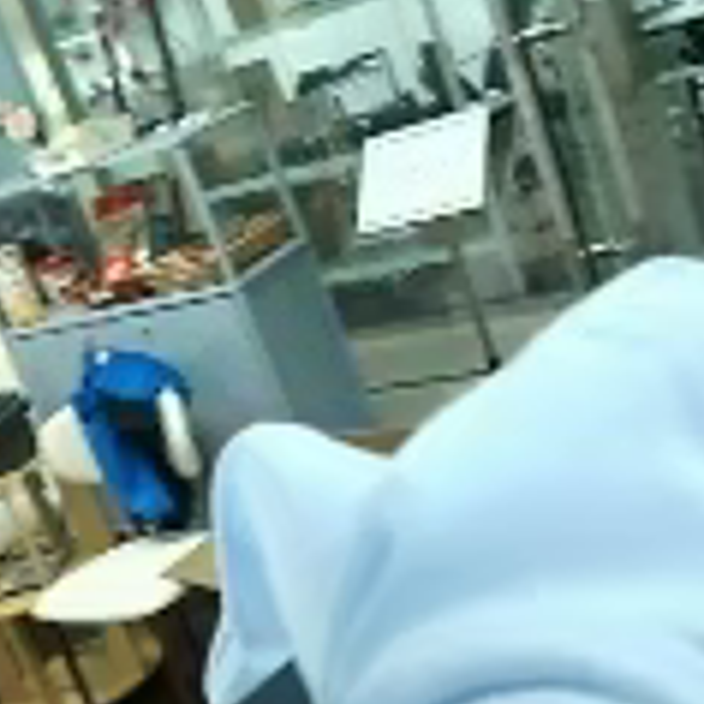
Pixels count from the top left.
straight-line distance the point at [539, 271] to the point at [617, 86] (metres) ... 0.52
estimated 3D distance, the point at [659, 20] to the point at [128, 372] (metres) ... 1.67
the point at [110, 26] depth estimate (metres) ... 3.54
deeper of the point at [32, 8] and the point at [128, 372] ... point at [32, 8]
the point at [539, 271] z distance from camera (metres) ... 3.70
